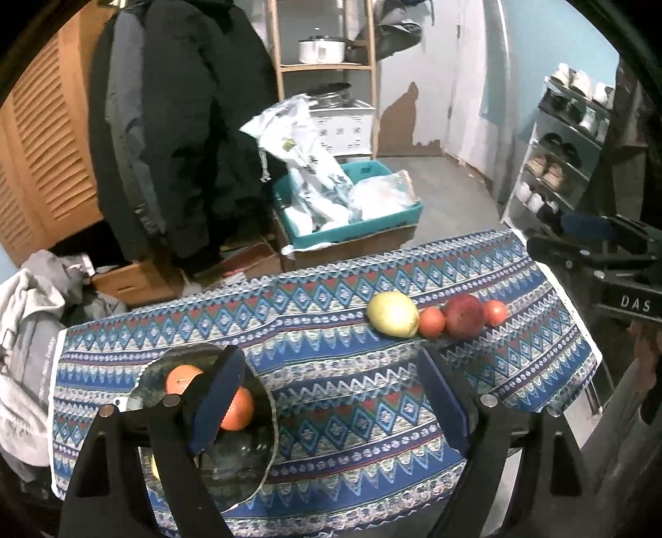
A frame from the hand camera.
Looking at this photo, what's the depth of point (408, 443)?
264 millimetres
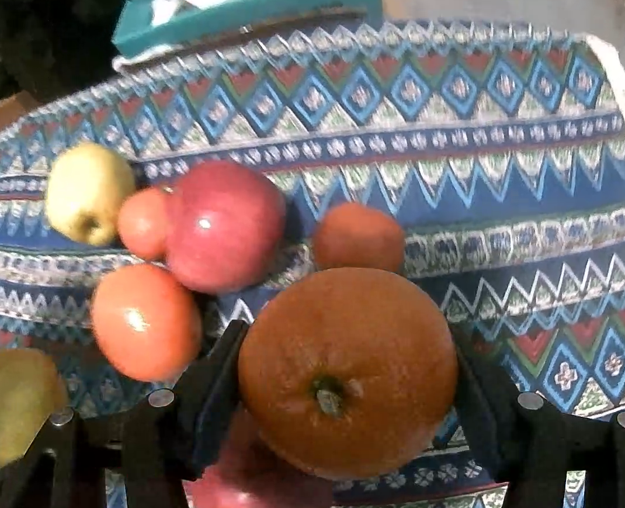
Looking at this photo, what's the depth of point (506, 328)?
178 millimetres
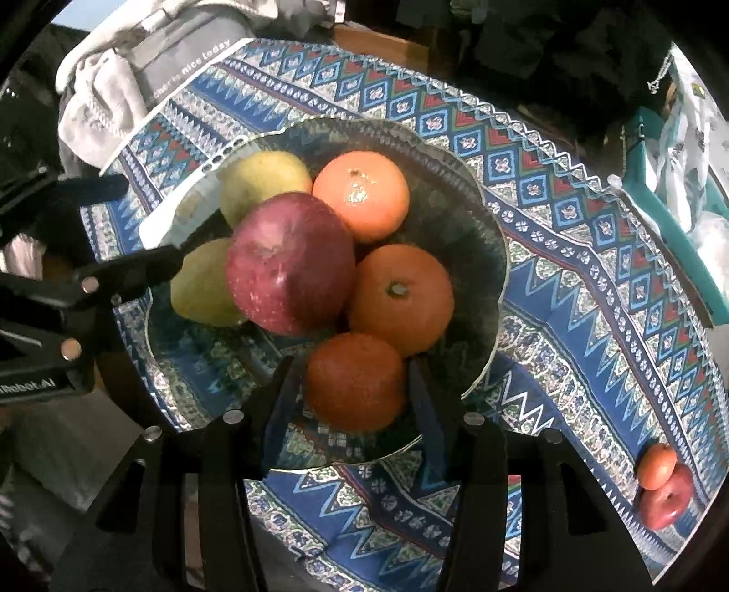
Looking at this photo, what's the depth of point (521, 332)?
151 millimetres
